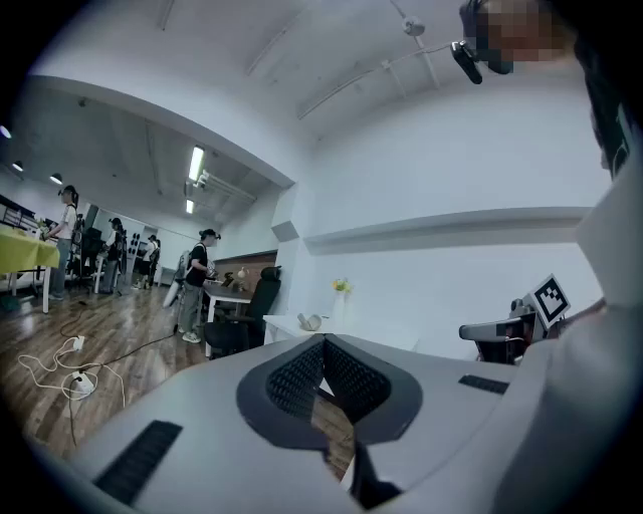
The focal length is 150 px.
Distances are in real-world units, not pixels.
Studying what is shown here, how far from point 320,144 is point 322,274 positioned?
6.328 feet

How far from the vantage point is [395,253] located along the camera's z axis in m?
1.059

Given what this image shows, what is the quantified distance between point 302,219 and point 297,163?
2.566 ft

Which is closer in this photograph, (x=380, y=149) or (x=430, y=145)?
(x=430, y=145)

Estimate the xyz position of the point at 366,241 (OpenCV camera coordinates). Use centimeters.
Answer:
(38.4, -12.7, 125.3)

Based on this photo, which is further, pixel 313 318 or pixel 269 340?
pixel 269 340

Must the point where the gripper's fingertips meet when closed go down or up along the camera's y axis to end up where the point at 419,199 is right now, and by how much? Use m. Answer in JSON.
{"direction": "up", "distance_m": 0.435}

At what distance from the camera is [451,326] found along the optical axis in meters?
0.684

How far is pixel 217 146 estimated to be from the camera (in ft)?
3.732

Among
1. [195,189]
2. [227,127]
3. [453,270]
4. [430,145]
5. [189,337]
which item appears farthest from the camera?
[195,189]

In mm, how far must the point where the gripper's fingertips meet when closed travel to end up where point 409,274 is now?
1038

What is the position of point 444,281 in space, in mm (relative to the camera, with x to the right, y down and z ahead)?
(769, 157, 785)

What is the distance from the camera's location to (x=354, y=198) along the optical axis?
49.50 inches

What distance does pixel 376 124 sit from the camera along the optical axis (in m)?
1.320

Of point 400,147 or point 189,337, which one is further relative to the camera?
point 189,337

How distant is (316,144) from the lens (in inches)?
79.11

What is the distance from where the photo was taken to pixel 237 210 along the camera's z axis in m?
4.079

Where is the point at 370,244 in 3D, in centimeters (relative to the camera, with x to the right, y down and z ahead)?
(41.0, -10.0, 122.3)

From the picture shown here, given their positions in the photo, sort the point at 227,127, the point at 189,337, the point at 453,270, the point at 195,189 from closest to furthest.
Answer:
the point at 453,270, the point at 227,127, the point at 189,337, the point at 195,189

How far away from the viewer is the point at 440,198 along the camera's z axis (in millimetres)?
776

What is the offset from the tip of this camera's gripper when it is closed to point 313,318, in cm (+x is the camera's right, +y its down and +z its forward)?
(-4.6, 28.9, 68.6)

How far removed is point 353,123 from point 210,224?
536.5cm

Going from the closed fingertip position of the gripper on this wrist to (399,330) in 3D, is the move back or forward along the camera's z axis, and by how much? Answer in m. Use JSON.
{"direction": "forward", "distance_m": 0.779}

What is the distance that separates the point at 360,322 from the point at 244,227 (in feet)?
10.614

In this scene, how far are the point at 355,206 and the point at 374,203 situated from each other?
0.174m

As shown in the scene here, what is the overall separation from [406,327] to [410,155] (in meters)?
1.297

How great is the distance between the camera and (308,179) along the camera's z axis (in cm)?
172.4
